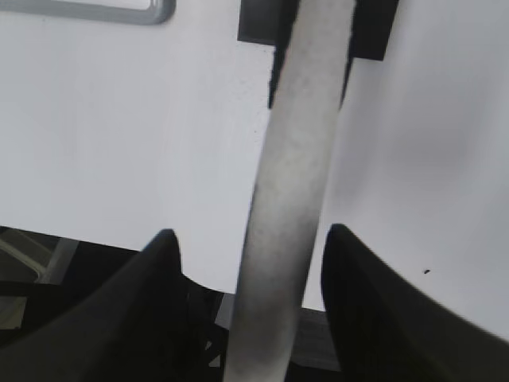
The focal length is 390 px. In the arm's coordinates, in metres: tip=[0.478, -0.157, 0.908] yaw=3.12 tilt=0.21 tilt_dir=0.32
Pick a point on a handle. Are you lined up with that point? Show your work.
Handle: at (296, 183)
Where the gripper would land: (252, 258)
Gap right in the image ≈ 0.012 m
Gap up in the image ≈ 0.037 m
Image right, in the arm's axes = (cos(yaw), sin(yaw)) = (cos(3.12), sin(3.12)) = (-1.000, 0.022)
Image up, in the arm's axes = (-sin(yaw), cos(yaw)) = (-0.022, -1.000)
Move = gap right * image right + gap up * image up = 0.012 * (-1.000, 0.022) + 0.037 * (-0.022, -1.000) = (-0.013, -0.037) m
Goal = tip + move = (0.478, -0.157) + (-0.013, -0.037) = (0.465, -0.194) m
Length of the move = sqrt((-0.013)^2 + (-0.037)^2) = 0.039 m
Lined up (within 0.02 m)? 0.039 >= 0.02, so no
